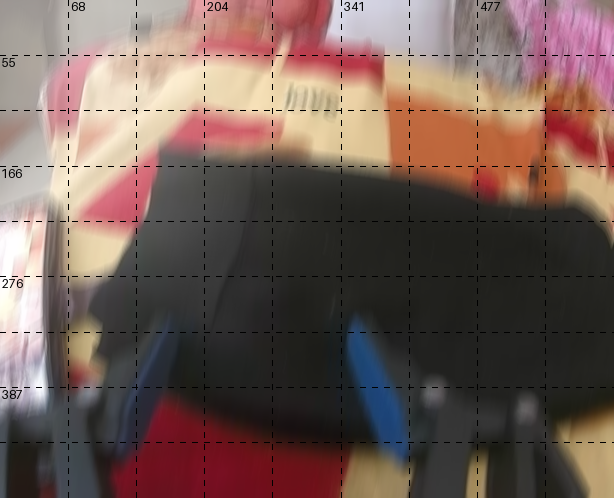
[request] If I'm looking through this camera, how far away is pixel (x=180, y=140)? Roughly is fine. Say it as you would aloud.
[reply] twenty-four centimetres
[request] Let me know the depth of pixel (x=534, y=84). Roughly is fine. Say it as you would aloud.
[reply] sixty-eight centimetres
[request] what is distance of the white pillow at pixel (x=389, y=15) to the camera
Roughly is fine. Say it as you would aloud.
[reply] seventy-one centimetres
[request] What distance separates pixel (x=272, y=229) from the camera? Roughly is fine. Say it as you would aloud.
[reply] fifteen centimetres
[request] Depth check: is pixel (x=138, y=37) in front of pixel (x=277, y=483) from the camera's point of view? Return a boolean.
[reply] false
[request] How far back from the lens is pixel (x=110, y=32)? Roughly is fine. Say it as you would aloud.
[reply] one hundred sixteen centimetres
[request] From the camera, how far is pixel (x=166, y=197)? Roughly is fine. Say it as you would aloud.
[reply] fifteen centimetres
